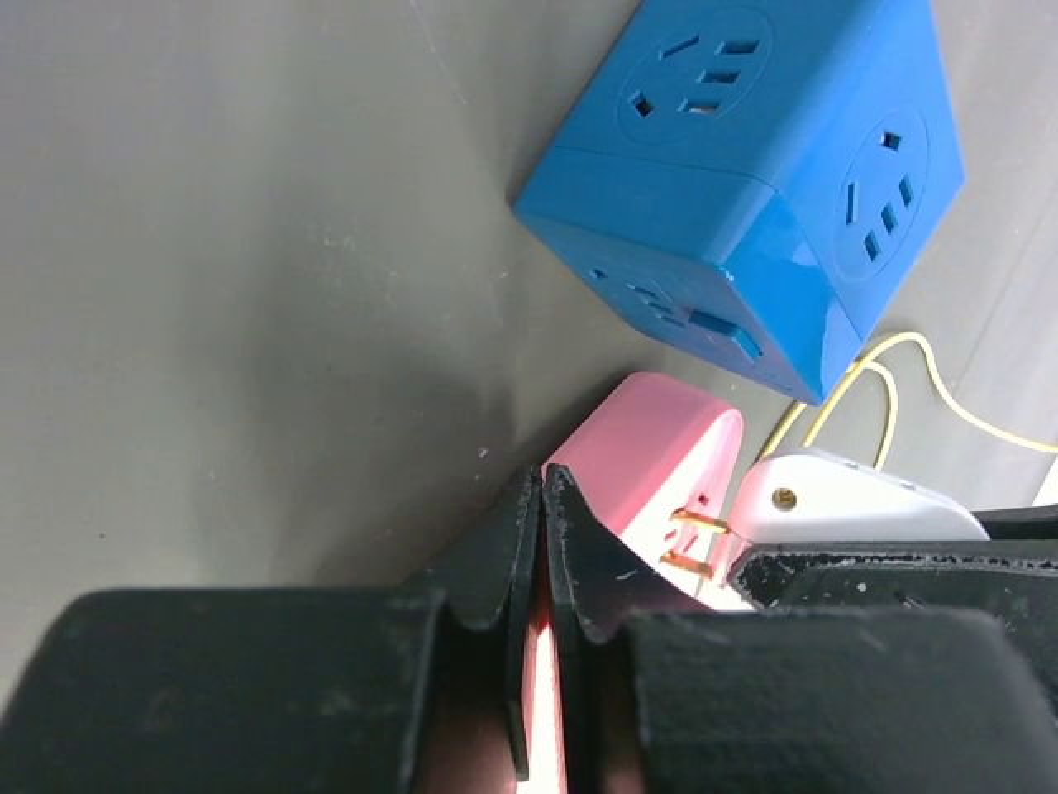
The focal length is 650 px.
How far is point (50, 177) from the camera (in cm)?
9.2
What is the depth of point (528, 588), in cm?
8.8
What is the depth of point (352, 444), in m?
0.139
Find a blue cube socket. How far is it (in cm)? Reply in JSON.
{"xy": [751, 174], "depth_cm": 10.1}
